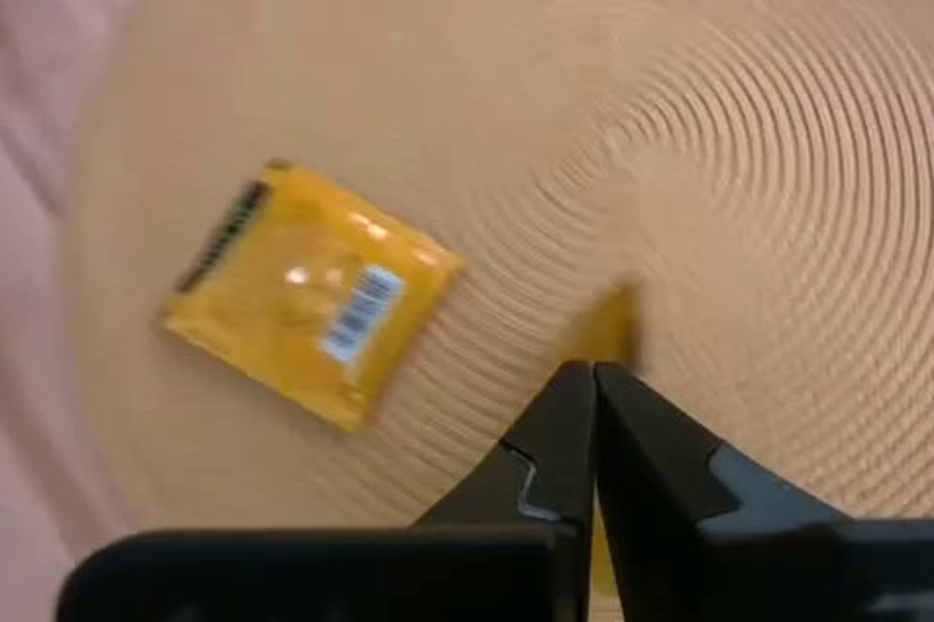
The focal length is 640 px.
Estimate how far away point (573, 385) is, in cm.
9.3
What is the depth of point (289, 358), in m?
0.191
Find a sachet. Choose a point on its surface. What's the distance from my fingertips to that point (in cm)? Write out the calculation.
Where the fingertips would meet: pixel (604, 398), depth ~ 10.9 cm
Sachet: pixel (311, 316), depth ~ 19.5 cm
Ahead = object depth - fingertip depth = 19.5 - 10.9 = 8.6 cm
Right of the fingertips ~ -8.1 cm
Down from the fingertips ~ -1.0 cm
Total distance = sqrt(ahead**2 + right**2 + down**2) = sqrt(8.6**2 + (-8.1)**2 + (-1.0)**2) = 11.9 cm
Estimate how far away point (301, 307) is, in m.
0.196
